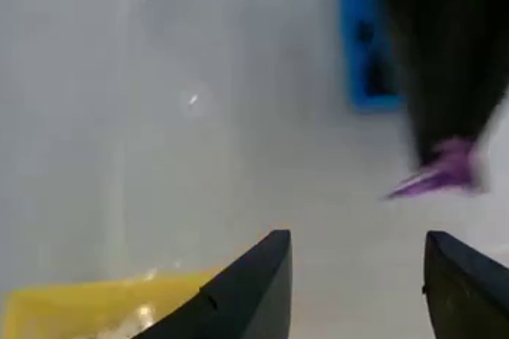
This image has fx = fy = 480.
The planar move that aligns the end effector with the yellow basket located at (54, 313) is 17 cm left and 12 cm down.
To be level with the yellow basket, the gripper must still advance 14 cm.
